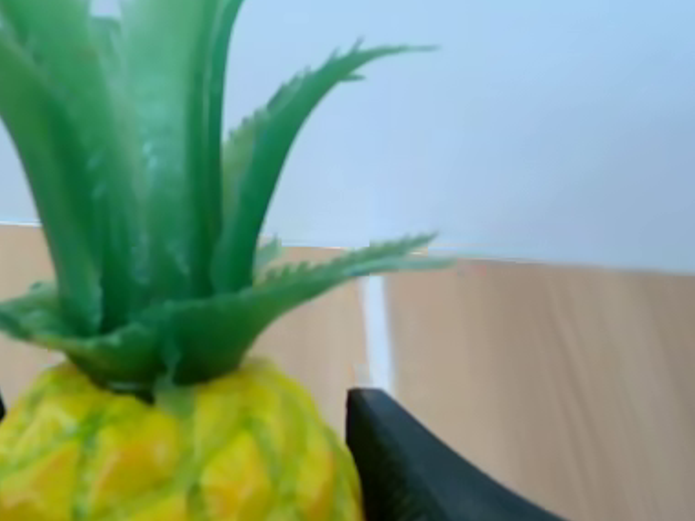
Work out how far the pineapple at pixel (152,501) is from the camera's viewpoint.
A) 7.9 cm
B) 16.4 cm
A
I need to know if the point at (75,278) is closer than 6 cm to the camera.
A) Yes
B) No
B
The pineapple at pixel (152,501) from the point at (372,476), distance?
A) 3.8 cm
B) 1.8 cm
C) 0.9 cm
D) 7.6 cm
A
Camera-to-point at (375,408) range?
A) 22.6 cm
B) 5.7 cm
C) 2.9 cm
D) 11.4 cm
D
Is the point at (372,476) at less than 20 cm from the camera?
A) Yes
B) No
A
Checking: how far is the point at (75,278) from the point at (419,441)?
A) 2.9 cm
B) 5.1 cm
B
